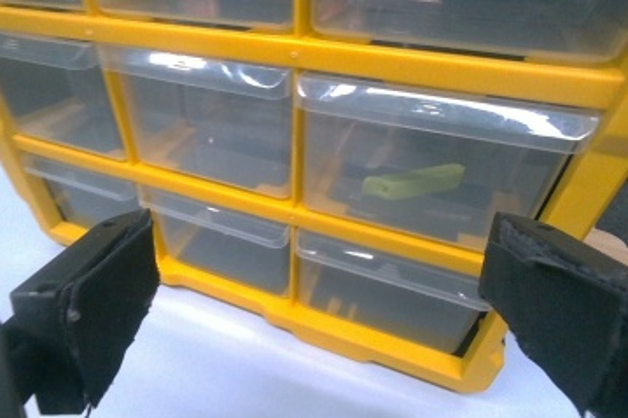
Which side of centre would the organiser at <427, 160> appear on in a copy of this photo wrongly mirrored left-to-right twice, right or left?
right

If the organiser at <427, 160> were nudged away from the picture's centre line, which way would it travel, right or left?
right

